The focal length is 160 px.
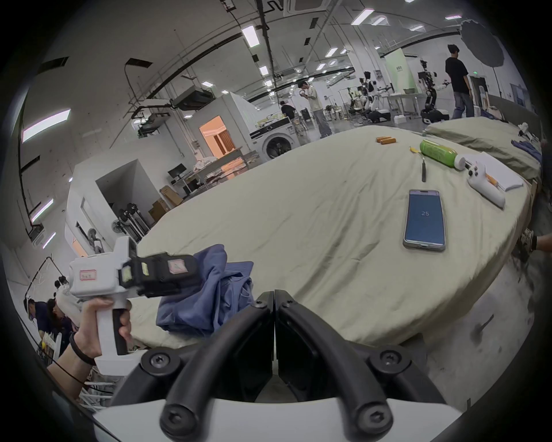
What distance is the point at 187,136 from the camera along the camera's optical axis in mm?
5773

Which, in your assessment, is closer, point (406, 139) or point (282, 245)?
point (282, 245)

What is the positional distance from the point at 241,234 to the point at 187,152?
7.283 meters

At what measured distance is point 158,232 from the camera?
94.5 cm

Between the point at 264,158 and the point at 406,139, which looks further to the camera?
the point at 264,158

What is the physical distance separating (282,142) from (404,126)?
3.043 m

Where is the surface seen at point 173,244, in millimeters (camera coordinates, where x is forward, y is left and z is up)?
(624, 451, -102)

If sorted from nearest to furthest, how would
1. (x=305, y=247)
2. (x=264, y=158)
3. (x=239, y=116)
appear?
(x=305, y=247)
(x=264, y=158)
(x=239, y=116)

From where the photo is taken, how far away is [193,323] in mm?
188

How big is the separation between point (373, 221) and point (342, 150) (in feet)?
1.735

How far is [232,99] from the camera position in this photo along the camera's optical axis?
5.477 m

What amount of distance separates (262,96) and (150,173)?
21.154ft

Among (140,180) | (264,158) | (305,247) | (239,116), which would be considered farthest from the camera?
(239,116)

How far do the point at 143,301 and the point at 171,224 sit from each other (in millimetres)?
649

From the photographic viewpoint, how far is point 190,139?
19.523ft

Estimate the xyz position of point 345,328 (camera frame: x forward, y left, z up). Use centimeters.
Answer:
(15.8, -8.3, -12.9)

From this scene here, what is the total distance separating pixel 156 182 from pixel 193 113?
354.8 cm

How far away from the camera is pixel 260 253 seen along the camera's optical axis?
34.5 centimetres

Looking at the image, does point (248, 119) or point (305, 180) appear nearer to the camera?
point (305, 180)

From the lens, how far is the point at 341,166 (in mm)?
526

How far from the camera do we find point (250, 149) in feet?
21.845

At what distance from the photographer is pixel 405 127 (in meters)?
2.503

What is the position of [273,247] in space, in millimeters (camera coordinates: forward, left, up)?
(342, 6, -55)
